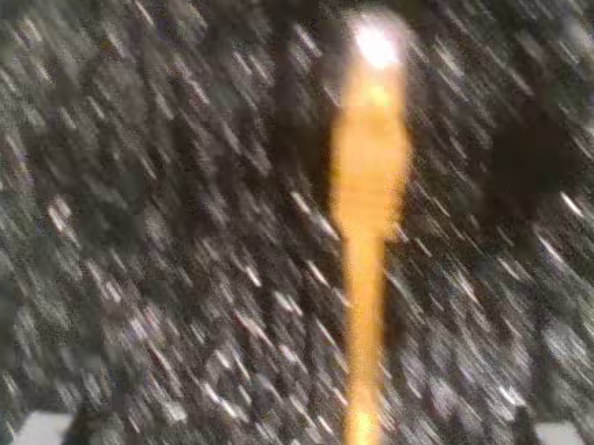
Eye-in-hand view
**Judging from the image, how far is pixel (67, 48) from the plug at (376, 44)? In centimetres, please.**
6 cm

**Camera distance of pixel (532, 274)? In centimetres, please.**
17 cm

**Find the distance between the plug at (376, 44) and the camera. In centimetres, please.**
15 cm

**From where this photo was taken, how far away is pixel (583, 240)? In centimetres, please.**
17 cm

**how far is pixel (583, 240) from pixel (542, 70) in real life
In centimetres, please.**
4 cm

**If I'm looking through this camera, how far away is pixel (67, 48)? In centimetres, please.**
15 cm

